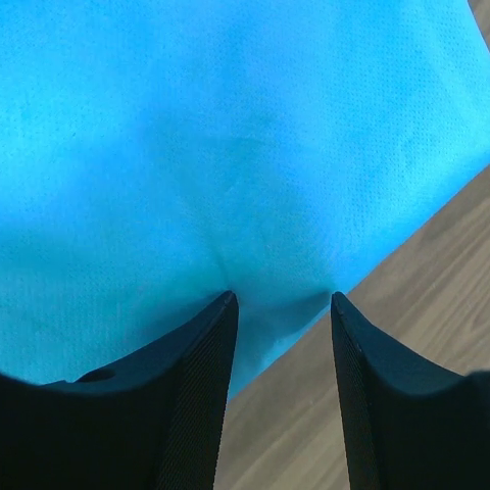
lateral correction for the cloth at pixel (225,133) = Left.
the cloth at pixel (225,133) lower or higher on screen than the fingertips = Higher.
